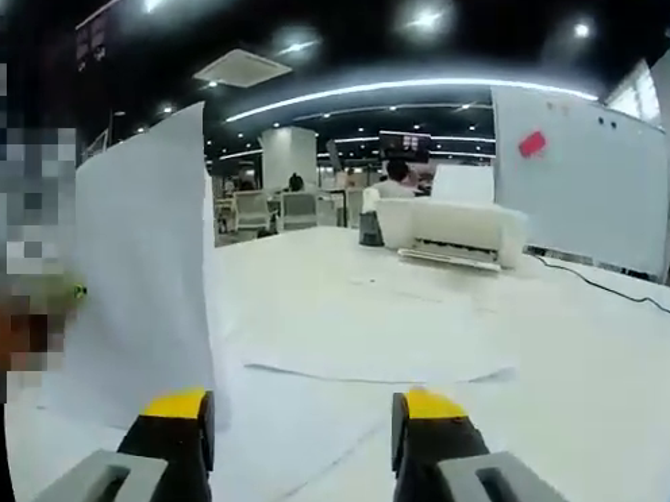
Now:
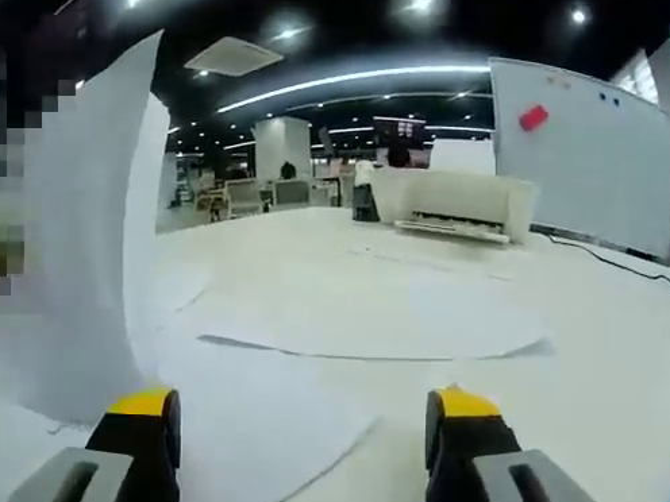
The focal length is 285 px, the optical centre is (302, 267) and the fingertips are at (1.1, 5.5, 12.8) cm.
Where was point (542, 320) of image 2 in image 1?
[522, 346]
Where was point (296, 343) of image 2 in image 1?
[306, 363]
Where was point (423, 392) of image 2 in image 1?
[390, 395]
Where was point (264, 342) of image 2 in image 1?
[281, 363]
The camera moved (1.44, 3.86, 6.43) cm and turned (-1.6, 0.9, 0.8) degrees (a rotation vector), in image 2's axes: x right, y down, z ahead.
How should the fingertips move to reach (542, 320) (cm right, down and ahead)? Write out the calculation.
Same point in image 1: (522, 346)
Lens distortion: too large to triangulate
Estimated depth ≈ 20.3 cm
Right of the camera ≈ 23.8 cm
Down from the camera ≈ 5.3 cm
From the fingertips = (right, down, depth) − fingertips = (23.8, 5.3, 20.3) − (1.1, 5.5, 12.8) = (22.7, -0.2, 7.5) cm
Would closing now pinch that exact spot? no
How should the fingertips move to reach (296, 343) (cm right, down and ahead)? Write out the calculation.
Same point in image 1: (306, 363)
Lens distortion: too large to triangulate
Estimated depth ≈ 20.8 cm
Right of the camera ≈ -0.4 cm
Down from the camera ≈ 5.7 cm
From the fingertips = (right, down, depth) − fingertips = (-0.4, 5.7, 20.8) − (1.1, 5.5, 12.8) = (-1.5, 0.2, 8.0) cm
Would closing now pinch that exact spot? no
